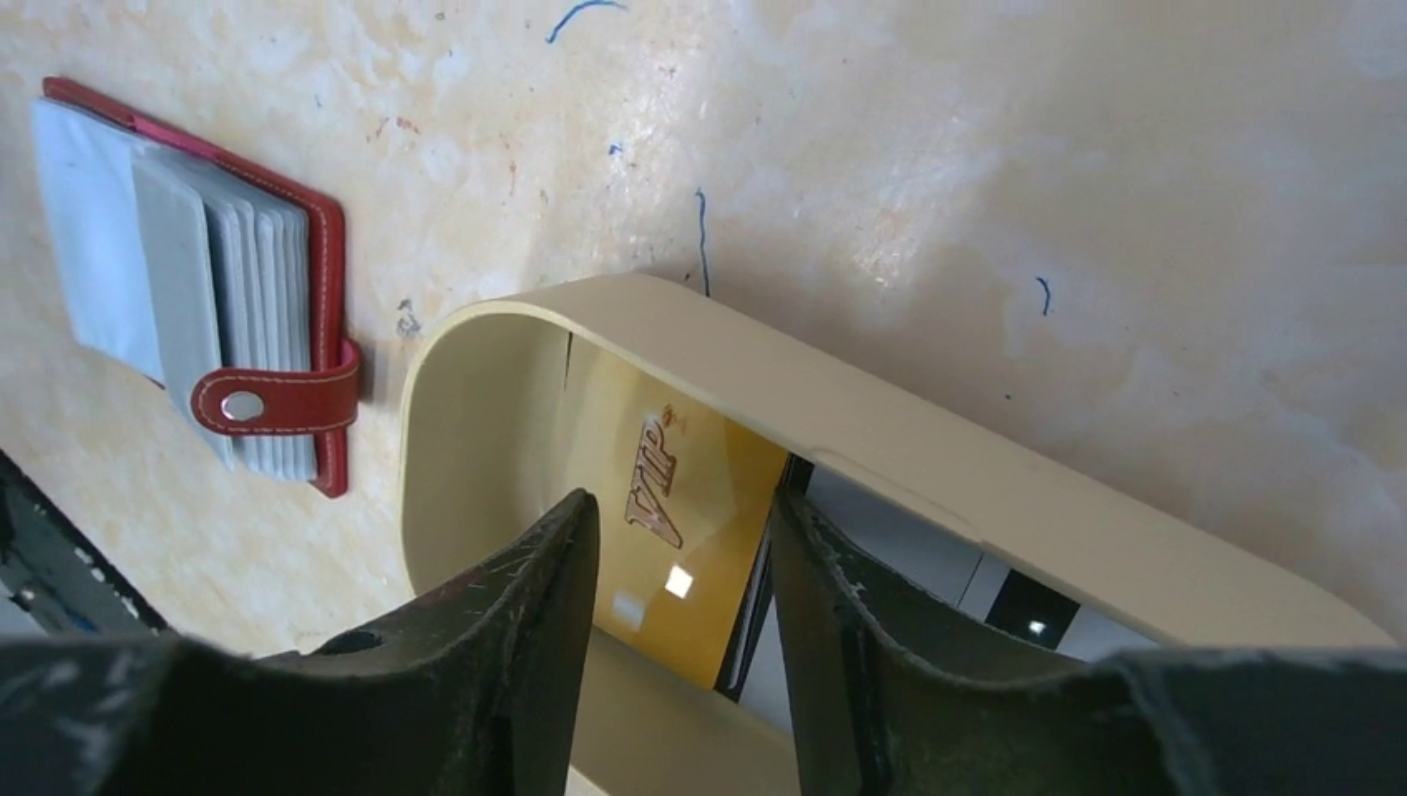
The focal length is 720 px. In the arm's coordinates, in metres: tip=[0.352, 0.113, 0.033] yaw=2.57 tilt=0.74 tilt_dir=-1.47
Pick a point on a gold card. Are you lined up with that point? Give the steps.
Gold card: at (661, 453)
Where the gripper would land if it went straight down: (702, 489)
Error right in the image: about -0.010 m
Error up in the image: about 0.007 m
Image right, in the arm's axes = (cos(yaw), sin(yaw)) = (cos(2.57), sin(2.57)) = (-0.841, 0.541)
Image up, in the arm's axes = (-sin(yaw), cos(yaw)) = (-0.541, -0.841)
Move = error right * image right + error up * image up = -0.010 * (-0.841, 0.541) + 0.007 * (-0.541, -0.841) = (0.005, -0.011) m
Goal = tip + move = (0.352, 0.113) + (0.005, -0.011) = (0.357, 0.102) m
Length of the move = sqrt(0.005^2 + (-0.011)^2) = 0.012 m
Lined up (within 0.02 m)? 0.012 < 0.02, so yes
